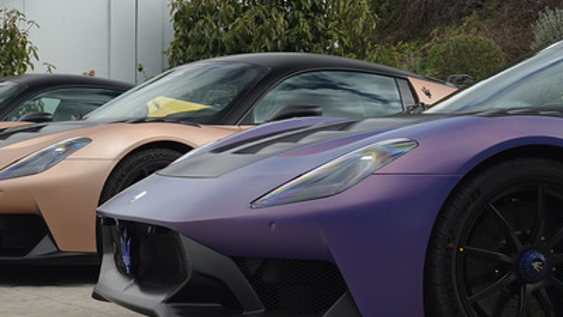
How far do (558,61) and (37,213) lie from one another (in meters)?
2.79

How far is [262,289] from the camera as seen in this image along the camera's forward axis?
4.25m

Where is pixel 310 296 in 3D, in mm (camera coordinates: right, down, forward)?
(93, 444, 4189)

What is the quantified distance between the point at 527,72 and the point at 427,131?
3.24 ft

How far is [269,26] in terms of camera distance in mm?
14502

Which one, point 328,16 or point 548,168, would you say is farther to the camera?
point 328,16

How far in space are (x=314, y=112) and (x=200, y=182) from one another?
6.33ft

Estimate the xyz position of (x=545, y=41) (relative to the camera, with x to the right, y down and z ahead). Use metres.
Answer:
(4.69, -2.07, 23.27)

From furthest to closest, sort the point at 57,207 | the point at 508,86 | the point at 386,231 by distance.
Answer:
the point at 57,207
the point at 508,86
the point at 386,231

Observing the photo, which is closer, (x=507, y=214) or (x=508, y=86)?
(x=507, y=214)

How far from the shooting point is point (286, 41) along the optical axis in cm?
1466

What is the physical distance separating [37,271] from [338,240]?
3836 mm

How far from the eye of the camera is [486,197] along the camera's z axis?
165 inches

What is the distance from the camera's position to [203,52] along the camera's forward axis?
14.8 meters

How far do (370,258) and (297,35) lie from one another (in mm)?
10780

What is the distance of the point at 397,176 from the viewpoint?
4.16 m

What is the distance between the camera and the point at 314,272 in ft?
13.7

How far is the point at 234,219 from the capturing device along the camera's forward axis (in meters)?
4.22

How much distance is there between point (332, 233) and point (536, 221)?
699 mm

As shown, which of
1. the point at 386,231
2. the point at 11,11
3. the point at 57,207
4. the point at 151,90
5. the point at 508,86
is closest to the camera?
the point at 386,231

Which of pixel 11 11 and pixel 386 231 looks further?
pixel 11 11

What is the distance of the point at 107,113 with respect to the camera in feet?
25.1

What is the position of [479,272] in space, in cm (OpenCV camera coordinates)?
(64, 37, 423)
